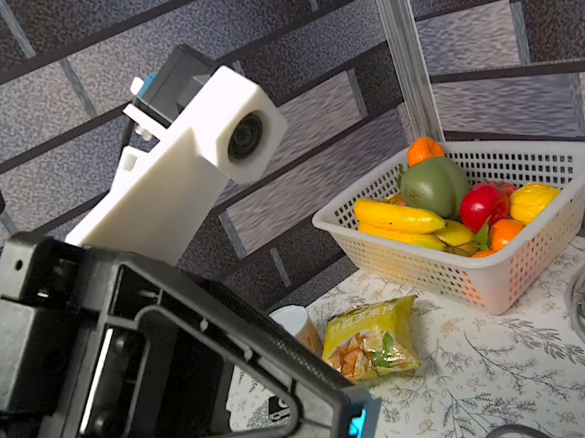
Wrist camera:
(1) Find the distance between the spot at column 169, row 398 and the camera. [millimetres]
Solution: 160 millimetres.
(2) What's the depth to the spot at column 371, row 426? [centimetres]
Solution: 14.1 centimetres.
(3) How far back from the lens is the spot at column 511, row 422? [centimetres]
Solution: 43.6 centimetres.
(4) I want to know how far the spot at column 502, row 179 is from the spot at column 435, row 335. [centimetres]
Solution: 28.5 centimetres.
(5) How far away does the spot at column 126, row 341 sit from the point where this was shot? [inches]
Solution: 5.8 inches.
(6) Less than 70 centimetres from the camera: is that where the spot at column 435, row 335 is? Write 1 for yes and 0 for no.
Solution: 1
